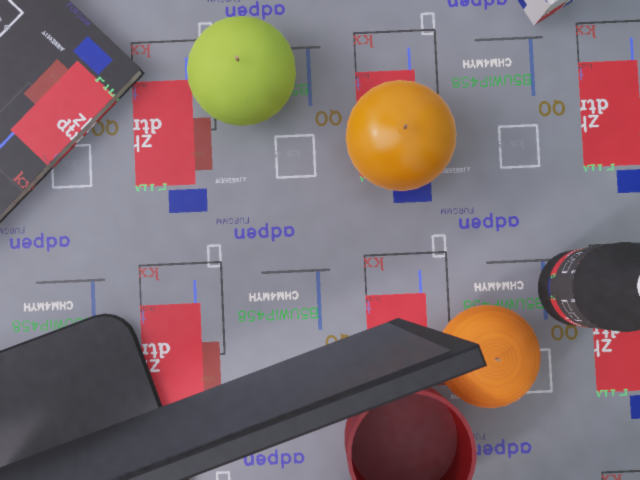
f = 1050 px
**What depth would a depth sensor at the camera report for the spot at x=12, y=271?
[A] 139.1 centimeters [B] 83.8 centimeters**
B

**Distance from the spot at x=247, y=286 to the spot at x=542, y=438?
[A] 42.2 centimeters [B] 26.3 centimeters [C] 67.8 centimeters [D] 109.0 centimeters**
B

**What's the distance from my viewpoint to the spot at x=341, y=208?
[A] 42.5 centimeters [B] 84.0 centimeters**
B

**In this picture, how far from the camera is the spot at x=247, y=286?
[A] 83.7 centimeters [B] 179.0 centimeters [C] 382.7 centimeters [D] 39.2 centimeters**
A

